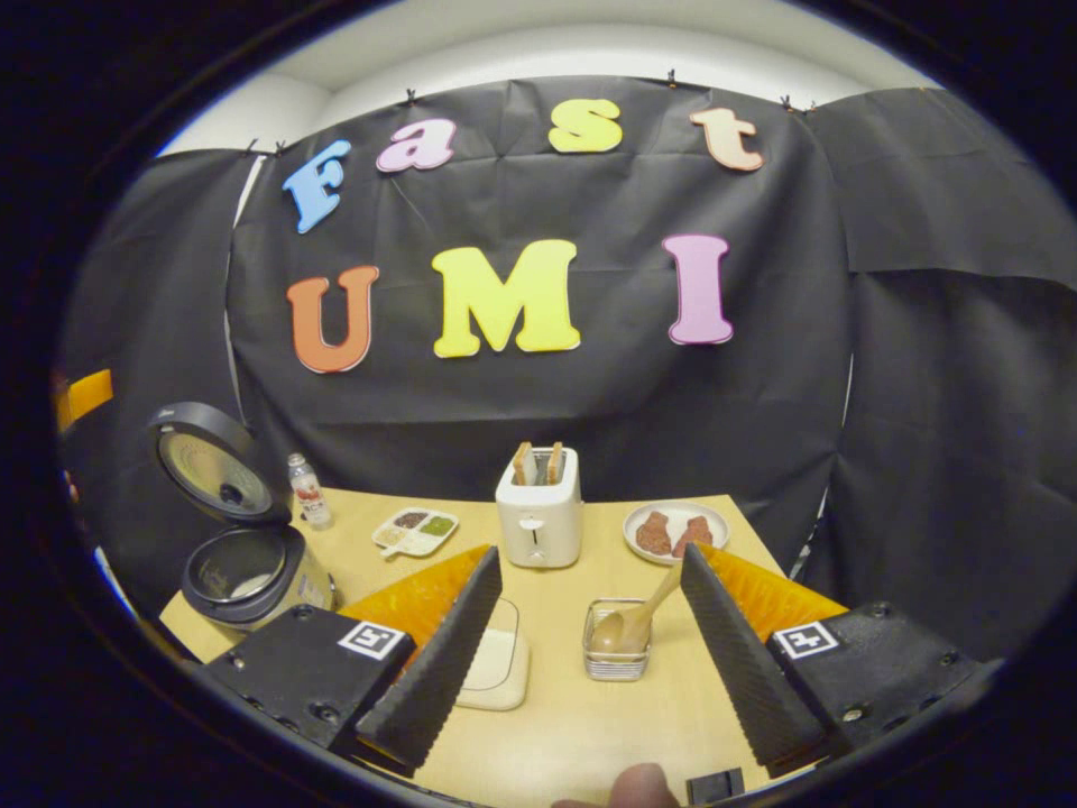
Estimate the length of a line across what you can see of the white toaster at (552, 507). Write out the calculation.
Physical size ≈ 12.8 cm
Opposite edges: (499, 513), (581, 505)
Size in pixels = √((581 - 499)² + (513 - 505)²) = 82 px
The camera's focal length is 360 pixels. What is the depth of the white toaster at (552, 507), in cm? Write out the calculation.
Distance = focal length × physical size / size in pixels = 360 × 12.8 / 82 = 56.2 cm
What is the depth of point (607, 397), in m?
0.84
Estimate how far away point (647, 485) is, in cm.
91.0
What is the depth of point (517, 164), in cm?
69.4
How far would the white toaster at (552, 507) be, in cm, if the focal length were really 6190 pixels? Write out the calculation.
Distance = focal length × physical size / size in pixels = 6190 × 12.8 / 82 = 966.2 cm
